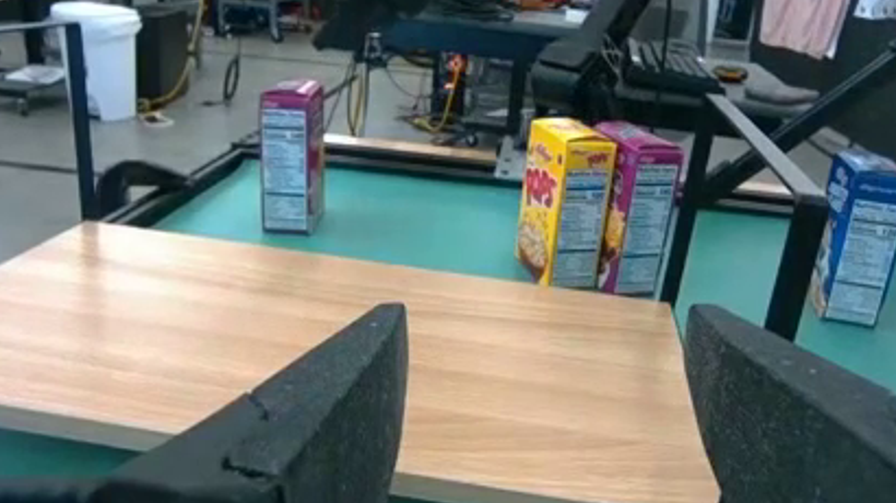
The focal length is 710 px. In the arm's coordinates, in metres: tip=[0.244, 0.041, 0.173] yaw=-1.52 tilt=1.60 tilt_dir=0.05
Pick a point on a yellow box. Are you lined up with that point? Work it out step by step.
Yellow box: pixel (569, 173)
Spot straight below the gripper: below the image
Error right in the image ~ 0.055 m
Error up in the image ~ 0.385 m
Image right, in the arm's axes = (cos(yaw), sin(yaw)) = (cos(-1.52), sin(-1.52)) = (0.051, -0.999)
Image up, in the arm's axes = (-sin(yaw), cos(yaw)) = (0.999, 0.051)
Move = error right * image right + error up * image up = 0.055 * (0.051, -0.999) + 0.385 * (0.999, 0.051) = (0.387, -0.035) m
Goal = tip + move = (0.244, 0.041) + (0.387, -0.035) = (0.631, 0.006) m
Length of the move = sqrt(0.387**2 + (-0.035)**2) = 0.389 m
Lined up (within 0.02 m)? 0.389 >= 0.02, so no
